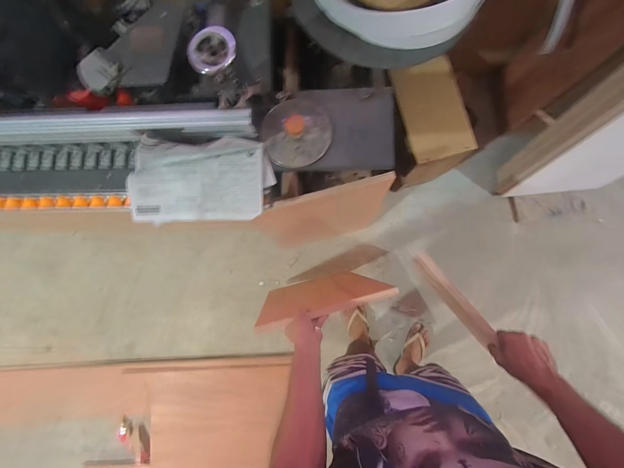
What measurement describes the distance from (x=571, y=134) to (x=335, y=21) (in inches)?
35.11

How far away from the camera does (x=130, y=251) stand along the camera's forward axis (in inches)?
58.59

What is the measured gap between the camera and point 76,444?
1359mm

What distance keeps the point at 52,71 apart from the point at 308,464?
942 millimetres

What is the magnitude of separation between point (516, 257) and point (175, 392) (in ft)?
5.99

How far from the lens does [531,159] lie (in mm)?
1104

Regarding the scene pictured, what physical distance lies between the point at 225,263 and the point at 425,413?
1.16 m

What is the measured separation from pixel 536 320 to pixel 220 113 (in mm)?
1595

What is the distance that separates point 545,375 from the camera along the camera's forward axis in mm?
469

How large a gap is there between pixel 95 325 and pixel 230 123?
1506 mm

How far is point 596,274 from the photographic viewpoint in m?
1.30

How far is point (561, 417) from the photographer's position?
0.42m

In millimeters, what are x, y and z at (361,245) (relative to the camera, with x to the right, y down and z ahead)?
(253, 58, 1357)

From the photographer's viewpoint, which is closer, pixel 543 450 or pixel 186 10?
pixel 186 10

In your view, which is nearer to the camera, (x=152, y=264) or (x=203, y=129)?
(x=203, y=129)

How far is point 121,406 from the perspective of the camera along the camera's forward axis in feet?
4.59

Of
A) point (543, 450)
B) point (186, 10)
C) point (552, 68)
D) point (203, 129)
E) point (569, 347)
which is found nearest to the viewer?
point (203, 129)

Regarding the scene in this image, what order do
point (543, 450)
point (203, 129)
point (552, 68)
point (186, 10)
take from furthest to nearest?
point (543, 450) → point (552, 68) → point (186, 10) → point (203, 129)

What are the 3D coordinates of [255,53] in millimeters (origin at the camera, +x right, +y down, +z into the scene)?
(-139, -443, 656)

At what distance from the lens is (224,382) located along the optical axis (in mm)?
1432

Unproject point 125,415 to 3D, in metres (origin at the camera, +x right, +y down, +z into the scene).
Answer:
(-0.955, 0.930, 1.370)

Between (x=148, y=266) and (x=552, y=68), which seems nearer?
(x=552, y=68)

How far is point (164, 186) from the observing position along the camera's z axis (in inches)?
25.04
